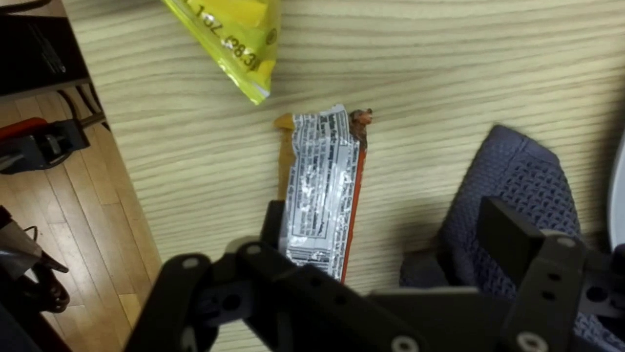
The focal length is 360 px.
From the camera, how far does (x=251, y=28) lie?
12.7cm

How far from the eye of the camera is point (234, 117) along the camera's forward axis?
186mm

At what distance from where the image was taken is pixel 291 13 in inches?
6.65

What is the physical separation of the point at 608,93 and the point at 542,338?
0.171 m

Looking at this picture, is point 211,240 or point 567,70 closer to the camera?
point 567,70

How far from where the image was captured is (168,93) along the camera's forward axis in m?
0.181

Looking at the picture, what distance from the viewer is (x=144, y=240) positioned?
99.4cm

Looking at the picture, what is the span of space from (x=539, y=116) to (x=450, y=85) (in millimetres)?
51

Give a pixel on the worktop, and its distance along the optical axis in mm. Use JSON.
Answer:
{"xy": [204, 146], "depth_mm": 192}

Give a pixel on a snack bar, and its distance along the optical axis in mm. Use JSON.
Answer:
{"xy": [322, 190], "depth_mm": 169}

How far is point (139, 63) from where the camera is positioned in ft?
0.576

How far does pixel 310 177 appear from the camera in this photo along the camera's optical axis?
0.167 meters

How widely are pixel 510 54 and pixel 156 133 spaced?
7.25 inches

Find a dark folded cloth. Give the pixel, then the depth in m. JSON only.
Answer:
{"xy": [531, 170], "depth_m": 0.190}

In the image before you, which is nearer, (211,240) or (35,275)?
(211,240)

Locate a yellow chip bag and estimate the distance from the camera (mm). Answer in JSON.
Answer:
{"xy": [239, 34], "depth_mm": 129}

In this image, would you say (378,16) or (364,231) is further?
(364,231)

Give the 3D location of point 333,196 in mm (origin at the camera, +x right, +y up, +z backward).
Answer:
(9, -9, -170)

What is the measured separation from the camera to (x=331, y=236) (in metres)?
0.177

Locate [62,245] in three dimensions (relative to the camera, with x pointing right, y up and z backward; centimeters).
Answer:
(-69.5, -18.9, -98.6)

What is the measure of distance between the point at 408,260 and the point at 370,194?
5.1cm
